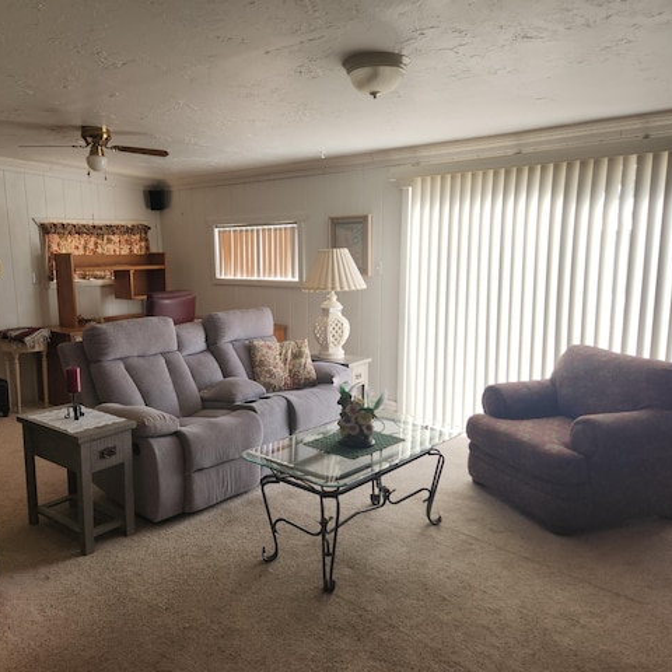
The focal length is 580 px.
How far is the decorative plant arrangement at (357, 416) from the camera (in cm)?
291.4
